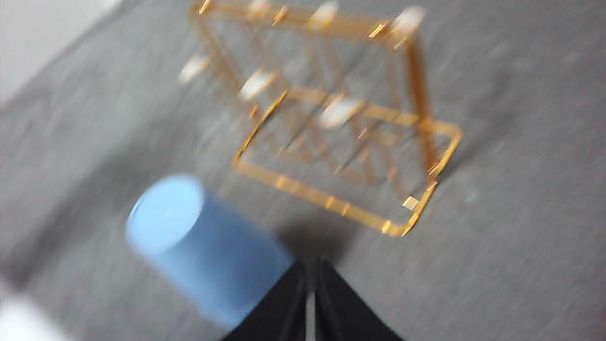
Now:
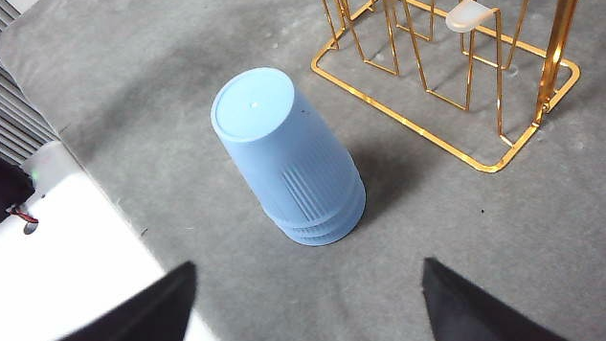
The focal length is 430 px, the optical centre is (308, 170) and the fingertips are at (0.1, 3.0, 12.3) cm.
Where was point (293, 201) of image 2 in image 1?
[225, 292]
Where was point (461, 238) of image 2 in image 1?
[388, 298]
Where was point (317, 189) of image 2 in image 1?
[246, 277]
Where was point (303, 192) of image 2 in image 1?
[233, 282]
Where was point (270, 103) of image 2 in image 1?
[180, 208]
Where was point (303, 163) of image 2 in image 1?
[225, 256]
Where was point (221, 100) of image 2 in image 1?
[136, 212]
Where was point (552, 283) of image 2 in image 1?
[473, 326]
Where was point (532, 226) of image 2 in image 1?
[446, 276]
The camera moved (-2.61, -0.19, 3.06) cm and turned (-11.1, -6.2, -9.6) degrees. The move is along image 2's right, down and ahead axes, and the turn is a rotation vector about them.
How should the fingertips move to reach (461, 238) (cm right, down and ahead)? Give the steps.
In image 1: (388, 298)
Lens distortion: small
With the camera's turn undone = (388, 298) rotated by (11.1, 6.2, 9.6) degrees = (417, 228)
Parallax in x = 417 − 461 = -44 px
Pixels from centre = 417 − 308 = 109 px
Depth = (focal length × move right − pixels from centre × move ahead) / parallax = (430 × (-2.61) − 109 × 3.06) / (-44) = (-1122.3 − 333.54) / (-44) = -1455.84 / (-44) = 33.1 cm
Right of the camera = (x − centre x) × depth / focal length = (461 − 308) × 33.1 / 430 = 11.8 cm
Down from the camera = (y − centre y) × depth / focal length = (238 − 170) × 33.1 / 430 = 5.2 cm
Offset = (right, down, depth) − fingertips = (11.8, 5.2, 33.1) − (0.1, 3.0, 12.3) = (11.7, 2.2, 20.8) cm
Would the fingertips close on that exact spot? no
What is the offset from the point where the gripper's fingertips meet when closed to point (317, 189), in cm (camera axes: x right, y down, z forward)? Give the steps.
In image 1: (246, 277)
Lens distortion: small
With the camera's turn undone = (246, 277) rotated by (11.1, 6.2, 9.6) degrees = (284, 184)
Parallax in x = 284 − 317 = -33 px
Pixels from centre = 284 − 308 = -24 px
Depth = (focal length × move right − pixels from centre × move ahead) / parallax = (430 × (-2.61) − (-24) × 3.06) / (-33) = (-1122.3 − (-73.44)) / (-33) = -1048.86 / (-33) = 31.8 cm
Right of the camera = (x − centre x) × depth / focal length = (317 − 308) × 31.8 / 430 = 0.7 cm
Down from the camera = (y − centre y) × depth / focal length = (189 − 170) × 31.8 / 430 = 1.4 cm
Offset = (right, down, depth) − fingertips = (0.7, 1.4, 31.8) − (0.1, 3.0, 12.3) = (0.6, -1.6, 19.5) cm
Would the fingertips close on that exact spot? no
